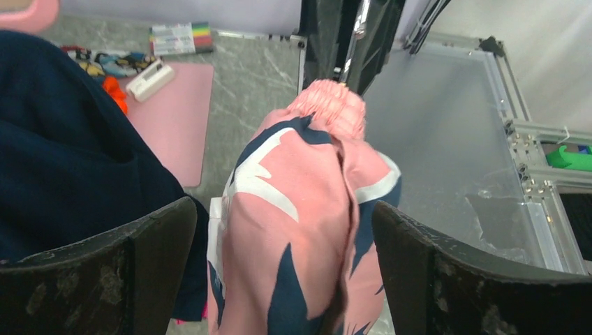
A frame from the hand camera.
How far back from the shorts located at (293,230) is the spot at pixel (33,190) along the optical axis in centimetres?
The additional distance from the camera to the spot at pixel (33,190), beyond the shorts located at (293,230), is 10.0 centimetres.

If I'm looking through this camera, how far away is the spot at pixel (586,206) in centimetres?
Along the camera's viewing axis, the spot at pixel (586,206) is 72.9 centimetres out.

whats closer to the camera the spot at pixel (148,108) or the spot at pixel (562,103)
Of the spot at pixel (148,108) and the spot at pixel (562,103), the lower depth value goes to the spot at pixel (148,108).

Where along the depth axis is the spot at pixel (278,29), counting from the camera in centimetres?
From the viewpoint of this photo, the spot at pixel (278,29) is 80.1 centimetres away.

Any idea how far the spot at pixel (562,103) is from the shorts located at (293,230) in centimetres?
distance from the spot at pixel (562,103) to the shorts located at (293,230) is roughly 175.2 centimetres

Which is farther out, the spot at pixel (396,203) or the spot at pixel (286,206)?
Of the spot at pixel (396,203) and the spot at pixel (286,206), the more remote from the camera is the spot at pixel (396,203).

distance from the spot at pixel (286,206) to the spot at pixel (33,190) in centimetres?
The spot at pixel (286,206) and the spot at pixel (33,190) sit about 21.4 centimetres from each other.

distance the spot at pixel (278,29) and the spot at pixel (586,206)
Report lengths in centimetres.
The real-world distance between the spot at pixel (278,29) and the spot at pixel (586,206) is approximately 89.1 centimetres.

